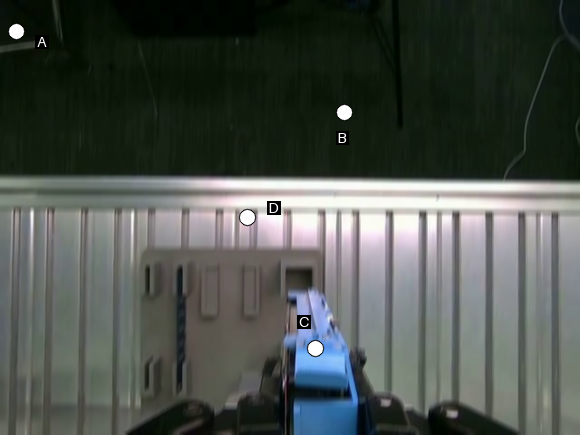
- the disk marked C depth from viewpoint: 140 millimeters.
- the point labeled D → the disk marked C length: 285 millimeters.
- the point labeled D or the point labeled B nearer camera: The point labeled D.
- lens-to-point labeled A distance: 1157 millimeters.
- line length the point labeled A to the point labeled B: 1106 millimeters.
